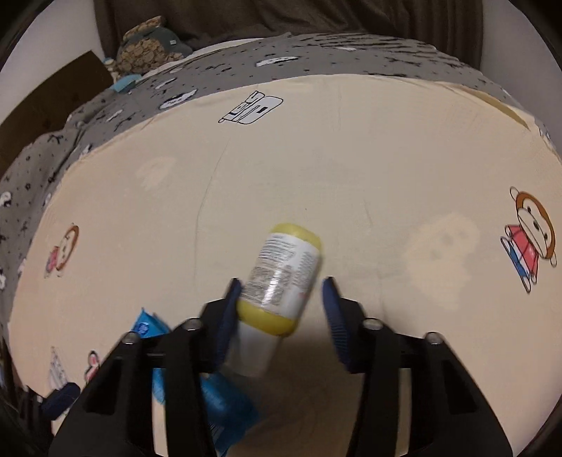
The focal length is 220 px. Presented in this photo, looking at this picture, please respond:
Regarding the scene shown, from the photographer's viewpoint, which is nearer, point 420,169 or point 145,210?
point 420,169

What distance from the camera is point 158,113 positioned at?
328 millimetres

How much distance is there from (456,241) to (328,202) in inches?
3.87

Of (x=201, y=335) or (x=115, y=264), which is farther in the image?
(x=115, y=264)

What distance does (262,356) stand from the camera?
0.091 meters

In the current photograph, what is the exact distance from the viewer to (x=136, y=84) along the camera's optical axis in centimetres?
78.6

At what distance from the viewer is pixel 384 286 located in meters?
0.111

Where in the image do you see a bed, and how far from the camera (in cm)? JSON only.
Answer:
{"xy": [316, 158], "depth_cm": 17.3}

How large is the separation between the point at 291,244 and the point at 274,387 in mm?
78

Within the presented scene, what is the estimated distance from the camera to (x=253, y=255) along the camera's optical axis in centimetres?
13.7

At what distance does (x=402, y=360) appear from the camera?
0.060m

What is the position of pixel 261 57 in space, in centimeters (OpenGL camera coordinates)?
(-4.7, 42.6, -40.5)

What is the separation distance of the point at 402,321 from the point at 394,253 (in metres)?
0.042

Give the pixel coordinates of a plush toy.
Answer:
[151, 46]

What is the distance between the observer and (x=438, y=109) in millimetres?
191

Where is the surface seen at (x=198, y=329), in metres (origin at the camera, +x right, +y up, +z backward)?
(-0.032, -0.038, -0.073)

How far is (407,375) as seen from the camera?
82mm

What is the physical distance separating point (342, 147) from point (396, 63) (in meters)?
0.342

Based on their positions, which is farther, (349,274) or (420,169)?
(420,169)
